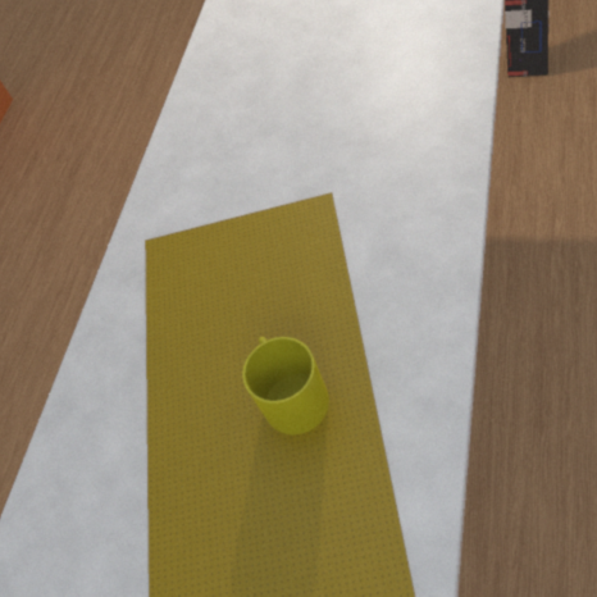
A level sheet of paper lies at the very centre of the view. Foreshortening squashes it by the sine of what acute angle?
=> 54°
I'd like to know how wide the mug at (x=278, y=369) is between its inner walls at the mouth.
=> 8.9 centimeters
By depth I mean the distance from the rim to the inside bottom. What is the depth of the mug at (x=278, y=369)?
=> 9.6 centimeters
